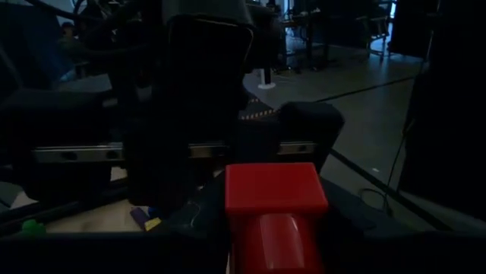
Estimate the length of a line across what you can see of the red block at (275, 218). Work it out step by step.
Actual span ≈ 2.7 cm
Endpoints: (228, 218), (317, 218)
Apparent span = 317 − 228 = 89 px
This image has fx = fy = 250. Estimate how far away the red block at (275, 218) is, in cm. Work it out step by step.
Distance = focal length × actual span ÷ apparent span = 250 × 2.7 ÷ 89 = 7.6 cm
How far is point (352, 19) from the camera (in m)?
4.828
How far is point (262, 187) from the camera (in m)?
0.078
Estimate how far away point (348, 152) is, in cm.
225.2
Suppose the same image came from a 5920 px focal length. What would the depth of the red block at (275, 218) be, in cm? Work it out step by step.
Distance = focal length × actual span ÷ apparent span = 5920 × 2.7 ÷ 89 = 179.6 cm
